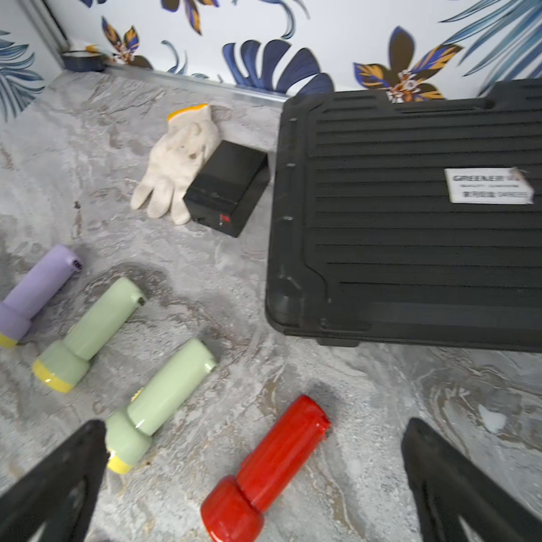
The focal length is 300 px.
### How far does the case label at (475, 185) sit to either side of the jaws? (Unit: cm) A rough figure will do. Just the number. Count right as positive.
20

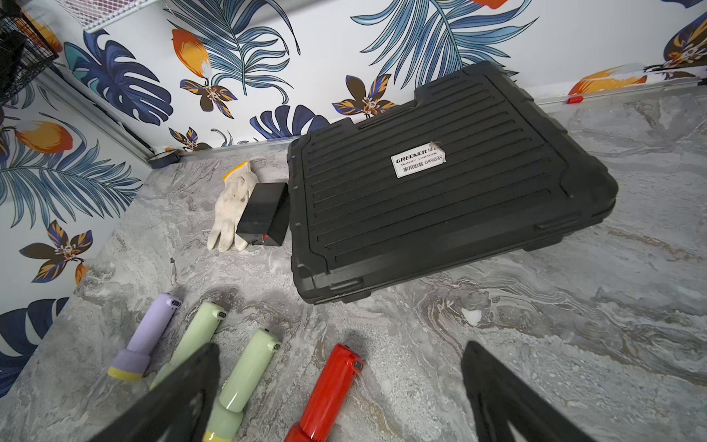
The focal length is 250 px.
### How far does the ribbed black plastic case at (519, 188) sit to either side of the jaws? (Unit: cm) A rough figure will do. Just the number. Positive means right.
19

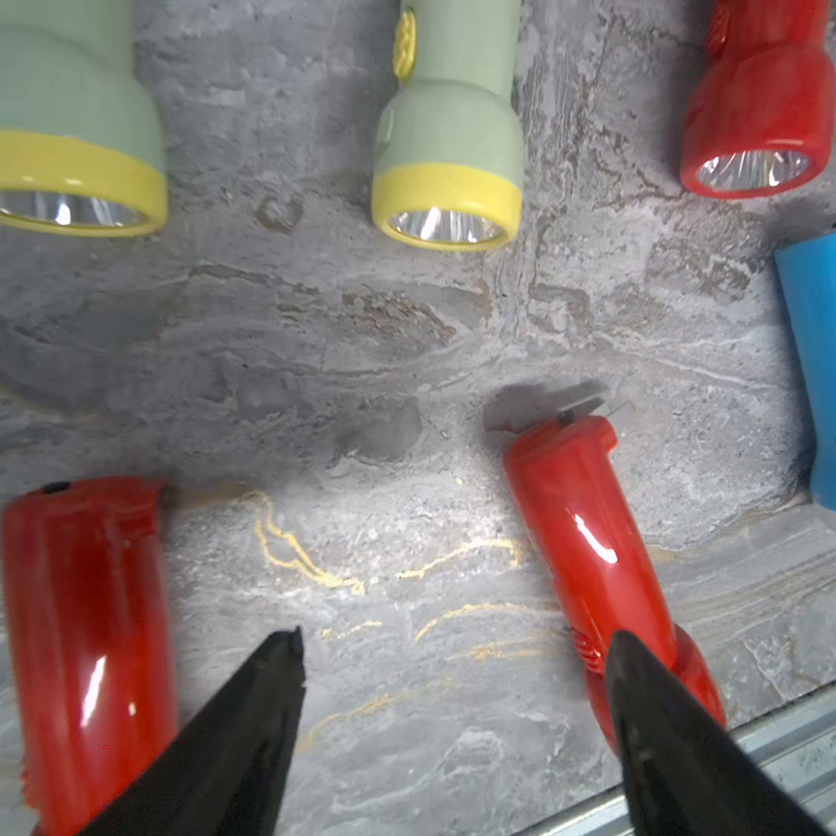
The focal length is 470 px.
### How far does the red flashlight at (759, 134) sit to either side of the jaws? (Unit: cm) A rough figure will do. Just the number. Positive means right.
10

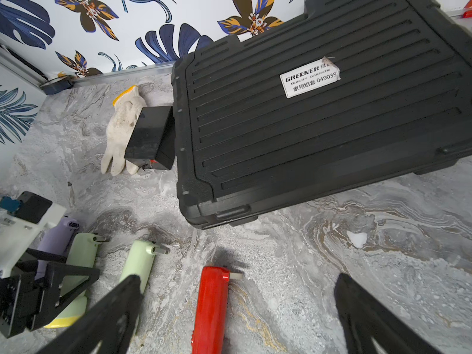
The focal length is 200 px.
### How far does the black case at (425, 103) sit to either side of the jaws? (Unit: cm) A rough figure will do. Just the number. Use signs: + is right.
18

